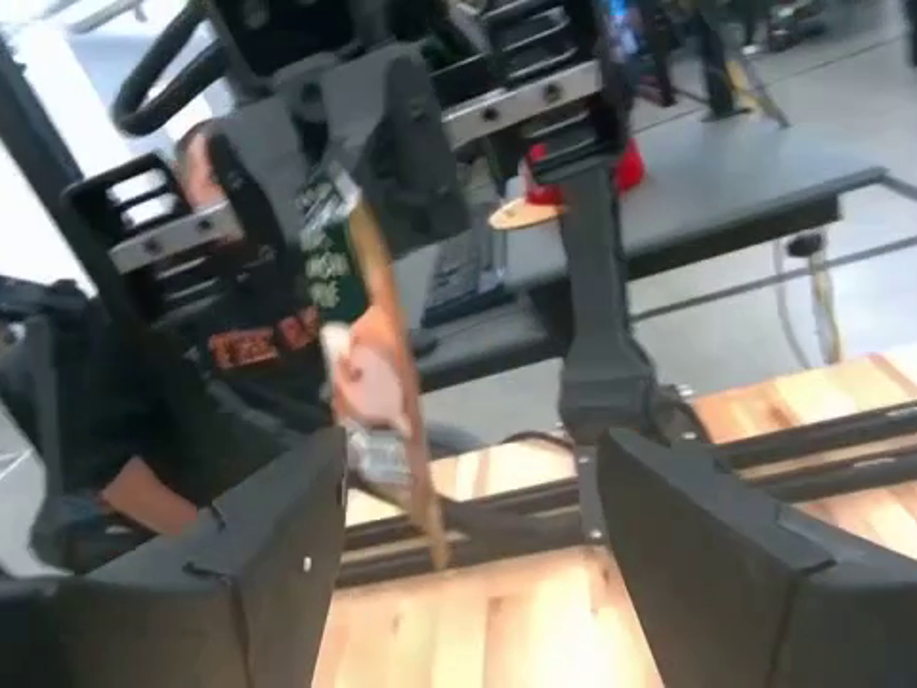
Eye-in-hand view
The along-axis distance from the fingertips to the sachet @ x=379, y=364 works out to 0.026 metres.
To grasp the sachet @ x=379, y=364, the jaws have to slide left.
